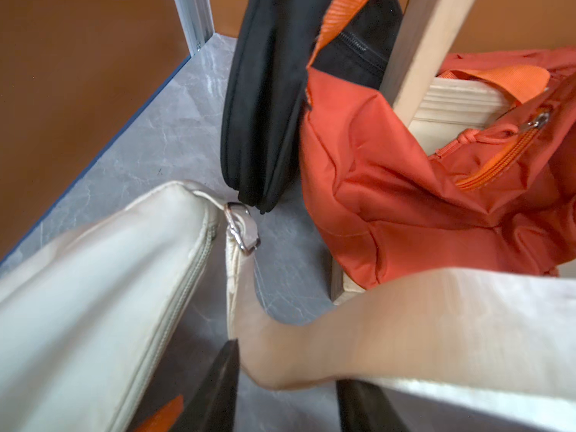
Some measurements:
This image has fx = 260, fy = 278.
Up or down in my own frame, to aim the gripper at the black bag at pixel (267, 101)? In the gripper's frame, pointing straight at the black bag at pixel (267, 101) requires the gripper to move up.
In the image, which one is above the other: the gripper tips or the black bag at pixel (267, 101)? In the image, the black bag at pixel (267, 101) is above the gripper tips.
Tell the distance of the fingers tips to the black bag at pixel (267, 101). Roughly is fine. The black bag at pixel (267, 101) is 10 cm away.
